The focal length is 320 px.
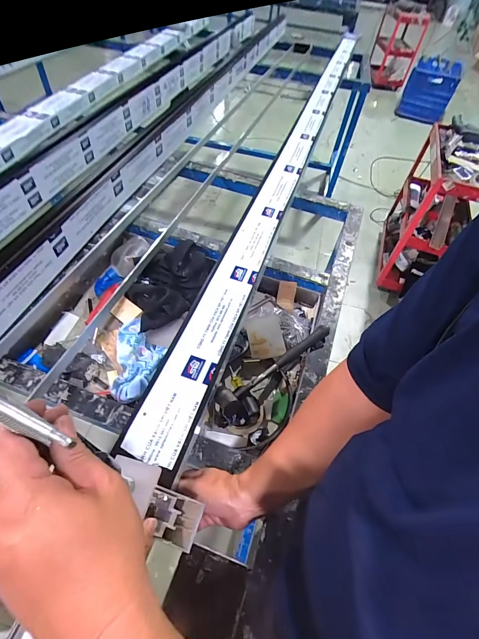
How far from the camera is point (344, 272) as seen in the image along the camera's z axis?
0.812 meters

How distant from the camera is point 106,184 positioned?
804mm

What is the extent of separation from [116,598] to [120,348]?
22.43 inches

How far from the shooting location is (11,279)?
598 millimetres

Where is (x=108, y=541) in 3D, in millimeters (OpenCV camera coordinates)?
(-75, 126, 180)

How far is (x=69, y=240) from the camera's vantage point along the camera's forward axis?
0.721 metres

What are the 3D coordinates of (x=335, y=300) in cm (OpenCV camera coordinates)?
(22.8, -4.4, 74.8)

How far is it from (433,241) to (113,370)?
163.1cm

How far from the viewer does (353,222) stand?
93.9 centimetres

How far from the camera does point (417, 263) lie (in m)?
1.920

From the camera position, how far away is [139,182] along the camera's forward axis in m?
0.978

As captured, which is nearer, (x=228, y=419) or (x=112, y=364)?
(x=228, y=419)

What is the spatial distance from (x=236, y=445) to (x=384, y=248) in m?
1.815

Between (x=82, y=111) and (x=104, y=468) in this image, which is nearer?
(x=104, y=468)

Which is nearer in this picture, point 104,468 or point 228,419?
point 104,468

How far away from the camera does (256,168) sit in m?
2.691

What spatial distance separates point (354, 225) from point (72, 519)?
947 mm

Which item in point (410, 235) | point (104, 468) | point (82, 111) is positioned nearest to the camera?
point (104, 468)

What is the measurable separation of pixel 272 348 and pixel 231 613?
44.9 cm

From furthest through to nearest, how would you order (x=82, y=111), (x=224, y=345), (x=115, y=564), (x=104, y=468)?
(x=82, y=111), (x=224, y=345), (x=104, y=468), (x=115, y=564)

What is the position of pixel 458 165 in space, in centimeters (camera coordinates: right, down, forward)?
(104.8, -73.9, 151.2)

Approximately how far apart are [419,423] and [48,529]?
238mm

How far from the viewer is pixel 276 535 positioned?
46.3cm
